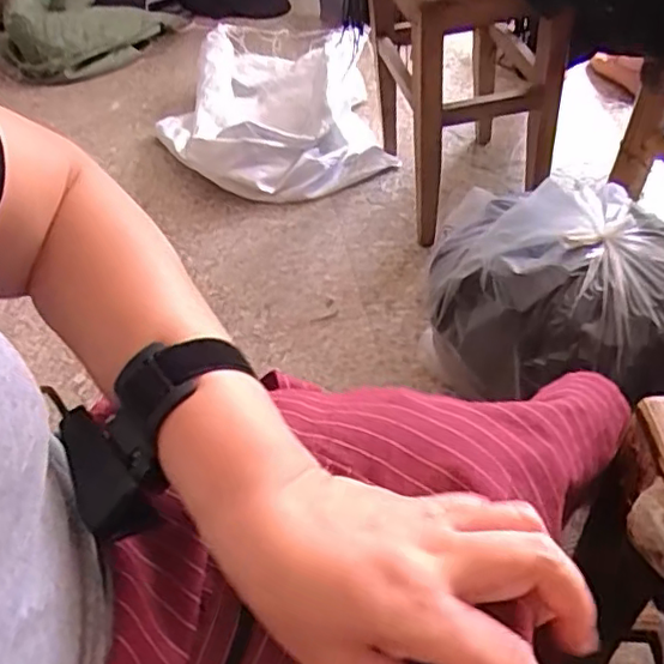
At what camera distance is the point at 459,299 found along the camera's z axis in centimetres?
81.2

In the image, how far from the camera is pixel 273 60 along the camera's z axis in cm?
141.6

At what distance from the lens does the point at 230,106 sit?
139.3cm

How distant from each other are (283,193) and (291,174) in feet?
0.134

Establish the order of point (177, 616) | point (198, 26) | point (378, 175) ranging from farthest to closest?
point (198, 26)
point (378, 175)
point (177, 616)

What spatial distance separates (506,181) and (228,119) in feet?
1.801

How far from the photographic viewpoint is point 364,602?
0.271 m

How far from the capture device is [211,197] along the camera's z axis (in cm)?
133.4

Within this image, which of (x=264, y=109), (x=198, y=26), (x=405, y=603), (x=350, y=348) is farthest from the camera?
(x=198, y=26)

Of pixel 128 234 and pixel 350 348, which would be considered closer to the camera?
pixel 128 234

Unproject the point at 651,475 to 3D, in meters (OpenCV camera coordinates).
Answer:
(0.179, 0.080, 0.394)

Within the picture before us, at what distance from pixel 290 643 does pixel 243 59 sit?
134.0 centimetres

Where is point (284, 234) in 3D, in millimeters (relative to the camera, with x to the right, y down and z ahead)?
(-83, -171, 1234)

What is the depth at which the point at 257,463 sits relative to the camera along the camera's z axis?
30.1 cm

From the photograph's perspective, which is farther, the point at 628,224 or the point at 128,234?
the point at 628,224

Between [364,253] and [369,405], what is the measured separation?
0.800 m

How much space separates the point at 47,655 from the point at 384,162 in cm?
113.4

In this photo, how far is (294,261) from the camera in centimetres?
119.6

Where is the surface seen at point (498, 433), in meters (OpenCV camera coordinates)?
(0.089, 0.054, 0.378)

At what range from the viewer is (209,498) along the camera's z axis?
0.995ft

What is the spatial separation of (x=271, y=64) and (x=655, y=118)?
737 mm

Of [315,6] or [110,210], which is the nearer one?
[110,210]

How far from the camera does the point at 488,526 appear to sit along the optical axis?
0.975 feet
